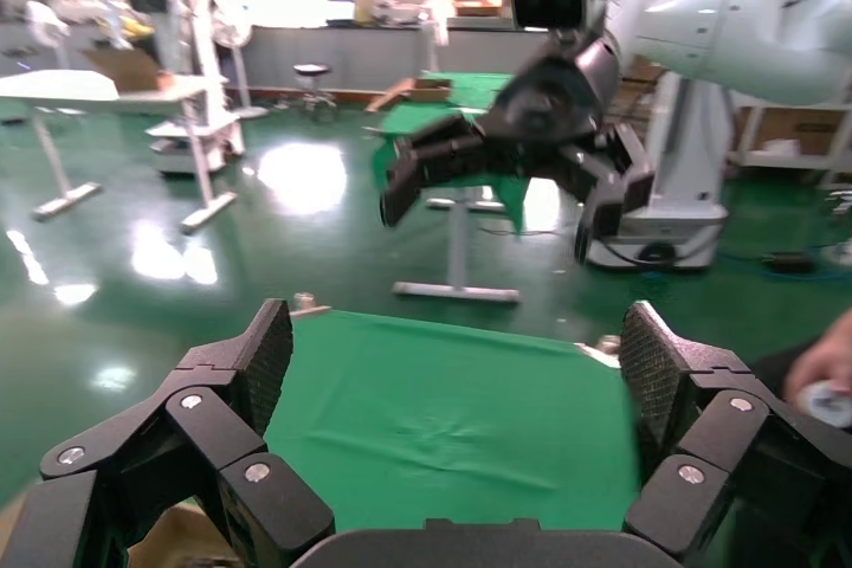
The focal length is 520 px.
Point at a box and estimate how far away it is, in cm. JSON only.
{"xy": [129, 65], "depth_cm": 276.4}
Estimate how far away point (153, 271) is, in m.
2.649
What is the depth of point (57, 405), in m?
1.863
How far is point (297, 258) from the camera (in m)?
2.771
